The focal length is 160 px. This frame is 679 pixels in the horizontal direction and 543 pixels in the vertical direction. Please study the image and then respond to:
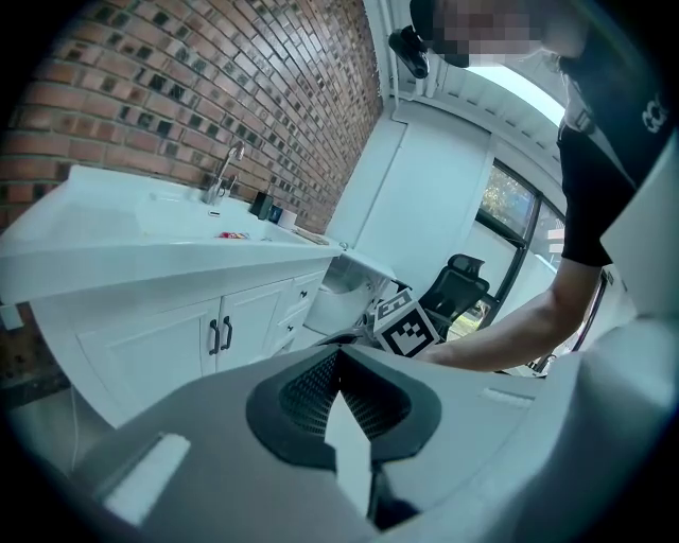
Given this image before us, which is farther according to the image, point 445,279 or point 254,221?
point 445,279

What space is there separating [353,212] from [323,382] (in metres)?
1.742

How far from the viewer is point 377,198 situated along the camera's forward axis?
1.580 meters

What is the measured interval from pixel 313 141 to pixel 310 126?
0.352 ft

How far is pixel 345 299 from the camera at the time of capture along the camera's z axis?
124.1 centimetres

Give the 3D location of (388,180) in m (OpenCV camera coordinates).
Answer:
(0.519, -0.936, 1.524)

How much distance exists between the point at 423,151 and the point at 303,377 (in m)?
2.074

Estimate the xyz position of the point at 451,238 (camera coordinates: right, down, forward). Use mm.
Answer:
(1114, -314, 1395)

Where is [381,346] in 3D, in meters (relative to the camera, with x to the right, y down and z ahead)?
(0.054, 0.100, 0.193)

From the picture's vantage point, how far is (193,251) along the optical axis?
172mm

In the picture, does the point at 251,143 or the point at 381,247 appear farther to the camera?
the point at 381,247

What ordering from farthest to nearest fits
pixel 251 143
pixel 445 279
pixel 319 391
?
pixel 445 279
pixel 251 143
pixel 319 391

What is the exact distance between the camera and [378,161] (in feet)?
5.046

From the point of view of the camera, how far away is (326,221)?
1.672 m

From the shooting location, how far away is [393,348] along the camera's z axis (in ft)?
0.573

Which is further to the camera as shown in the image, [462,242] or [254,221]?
[462,242]

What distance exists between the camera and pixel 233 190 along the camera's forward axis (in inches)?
24.45

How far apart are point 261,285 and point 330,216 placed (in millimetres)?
1452

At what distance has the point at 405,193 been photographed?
1.486m

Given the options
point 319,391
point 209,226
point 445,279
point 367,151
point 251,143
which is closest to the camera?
point 319,391

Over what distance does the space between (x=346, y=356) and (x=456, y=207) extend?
1.848 m

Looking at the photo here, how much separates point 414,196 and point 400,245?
527 millimetres

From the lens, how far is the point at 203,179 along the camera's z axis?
0.467 metres
